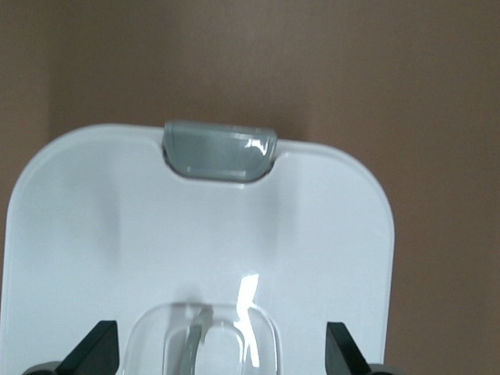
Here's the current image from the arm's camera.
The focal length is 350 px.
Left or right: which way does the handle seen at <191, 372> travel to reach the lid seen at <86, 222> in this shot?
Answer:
Left
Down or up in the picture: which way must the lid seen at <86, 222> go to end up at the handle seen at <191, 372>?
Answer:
Down
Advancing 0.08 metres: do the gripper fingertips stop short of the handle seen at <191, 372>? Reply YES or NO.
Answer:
NO
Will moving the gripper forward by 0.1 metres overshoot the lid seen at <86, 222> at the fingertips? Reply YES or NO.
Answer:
YES
